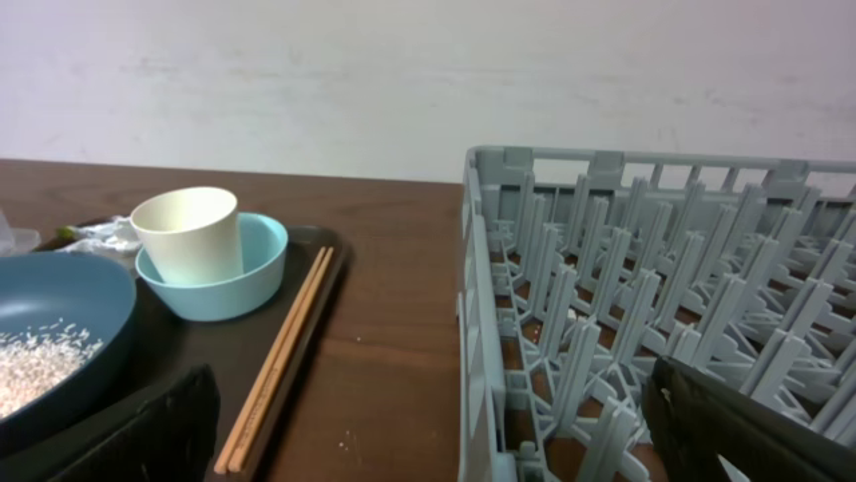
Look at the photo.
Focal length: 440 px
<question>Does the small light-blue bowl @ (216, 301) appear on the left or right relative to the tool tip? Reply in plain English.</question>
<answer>For alignment with the small light-blue bowl @ (216, 301), the direction of travel is left.</answer>
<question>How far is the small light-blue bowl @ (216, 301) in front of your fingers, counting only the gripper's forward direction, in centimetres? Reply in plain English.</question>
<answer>Counting only the direction the gripper points, the small light-blue bowl @ (216, 301) is ahead of the jaw tips by 22 centimetres.</answer>
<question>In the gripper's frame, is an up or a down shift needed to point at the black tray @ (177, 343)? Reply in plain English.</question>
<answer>To aim directly at the black tray @ (177, 343), the end effector must shift, in its own frame, down.</answer>
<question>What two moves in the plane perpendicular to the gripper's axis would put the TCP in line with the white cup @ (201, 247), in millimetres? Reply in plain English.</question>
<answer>In the end effector's frame, pointing the fingers straight at the white cup @ (201, 247) calls for a shift of 168 millimetres left and 68 millimetres down.</answer>
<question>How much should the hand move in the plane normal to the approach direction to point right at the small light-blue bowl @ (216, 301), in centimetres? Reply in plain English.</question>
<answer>The sideways and vertical offset from the gripper's axis to the small light-blue bowl @ (216, 301) is 17 centimetres left and 12 centimetres down.</answer>
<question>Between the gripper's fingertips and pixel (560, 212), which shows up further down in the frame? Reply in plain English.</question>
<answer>In the frame, the gripper's fingertips appear further down.</answer>
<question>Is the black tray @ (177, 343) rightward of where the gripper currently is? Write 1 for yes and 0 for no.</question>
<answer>0</answer>
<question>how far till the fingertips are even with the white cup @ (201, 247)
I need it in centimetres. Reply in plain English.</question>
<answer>The fingertips would come level with the white cup @ (201, 247) after a forward move of 22 centimetres.</answer>
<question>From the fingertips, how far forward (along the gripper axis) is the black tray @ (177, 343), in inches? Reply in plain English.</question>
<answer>The gripper's remaining advance to be level with the black tray @ (177, 343) is 8 inches.</answer>
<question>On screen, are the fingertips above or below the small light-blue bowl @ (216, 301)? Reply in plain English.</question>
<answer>In the photo, the fingertips are below the small light-blue bowl @ (216, 301).</answer>
